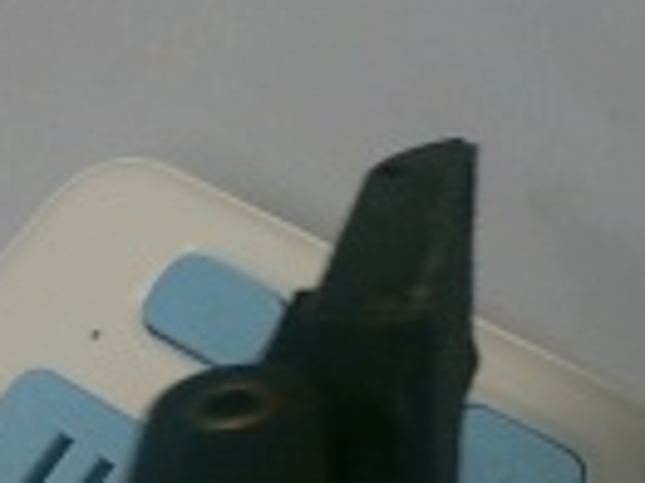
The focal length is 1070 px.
How far is point x=386, y=101 from where the picture was taken (centimeters)? Roughly is fine. Number only.
Answer:
19
how far behind point x=297, y=480, depth-wise, is point x=612, y=184 (centimeters)? Roughly is fine. Number only.
Answer:
11
Point x=66, y=165 to point x=612, y=184, how far (centimeters)? Roughly is fine. Number only.
Answer:
9
Give the depth of point x=583, y=391 relative to the camera. Answer in centimeters. Roughly is fine. Number only.
Answer:
13
From this vantage point, how far off is point x=361, y=41 (centimeters)? Roughly is fine. Number only.
Answer:
20
Does point x=406, y=298 lie farther from the camera than point x=66, y=165? True or false?
Answer:
false
Work out how far point x=406, y=298 is from point x=583, y=391. Answer in centimeters. Roughly is fine. Number only.
Answer:
6
